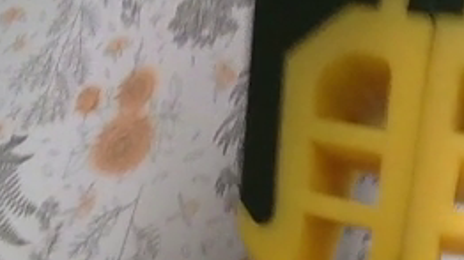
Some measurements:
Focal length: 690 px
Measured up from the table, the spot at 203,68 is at 0.000 meters.
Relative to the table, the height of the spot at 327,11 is 0.235 meters.
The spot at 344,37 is 0.232 meters above the table.
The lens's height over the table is 0.302 meters.
